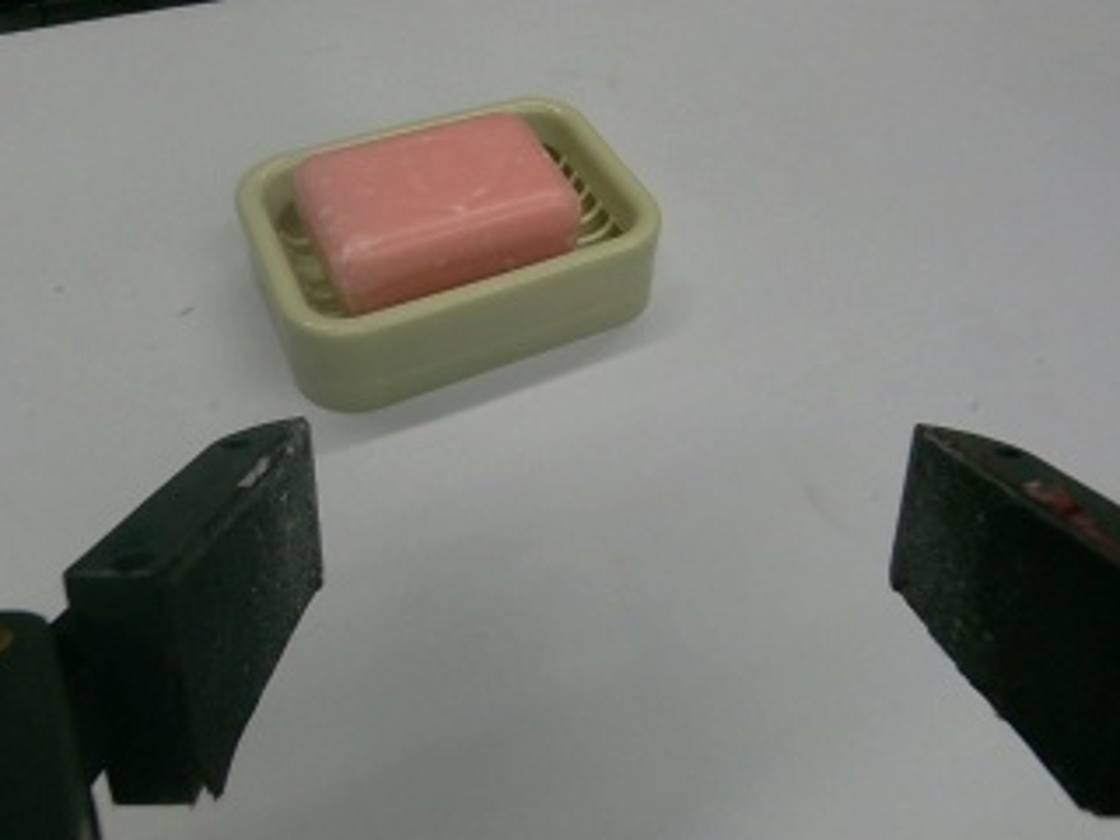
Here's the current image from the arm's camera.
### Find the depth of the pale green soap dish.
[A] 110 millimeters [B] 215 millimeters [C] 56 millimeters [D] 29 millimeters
[B] 215 millimeters

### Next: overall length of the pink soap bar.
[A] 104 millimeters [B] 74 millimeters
[B] 74 millimeters

